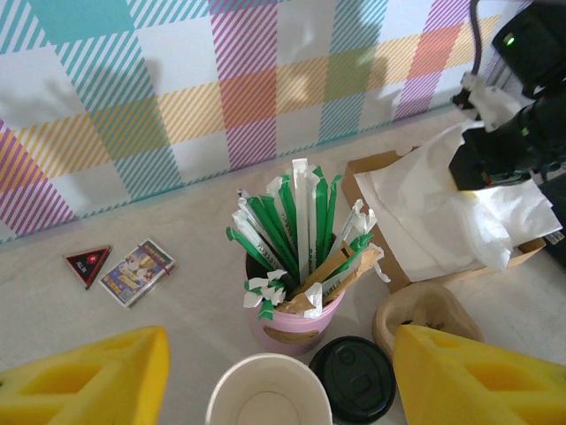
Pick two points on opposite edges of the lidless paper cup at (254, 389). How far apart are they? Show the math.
Actual size ≈ 7.9 cm
Edges: (214, 389), (324, 389)
Apparent size = 324 − 214 = 110 px
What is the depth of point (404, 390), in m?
0.088
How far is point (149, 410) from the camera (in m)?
0.081
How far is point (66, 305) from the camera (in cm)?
46.0
